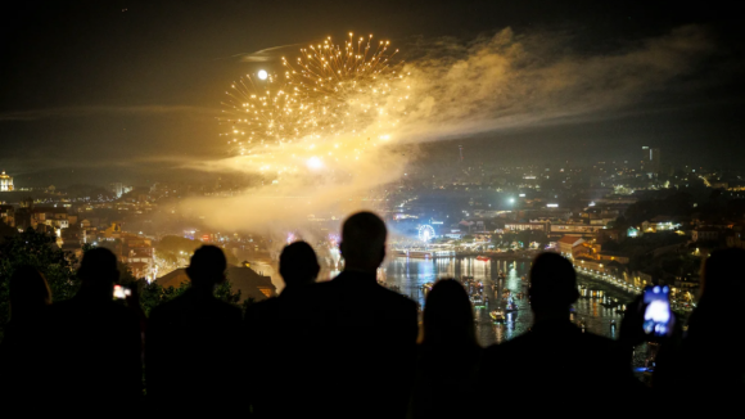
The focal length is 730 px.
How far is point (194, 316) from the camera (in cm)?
355.3
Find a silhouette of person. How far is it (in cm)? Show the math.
Pixel: (195, 343)
Edge pixels: (188, 411), (206, 246)
Span in the image = sqrt((206 - 188)^2 + (411 - 246)^2) = 166 px
True span ≈ 82.0 cm
Distance from the camera = focal length * true span / span in the image = 730 * 82.0 / 166 = 360.6 cm
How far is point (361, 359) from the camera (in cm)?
296.3
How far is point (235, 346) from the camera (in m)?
3.57
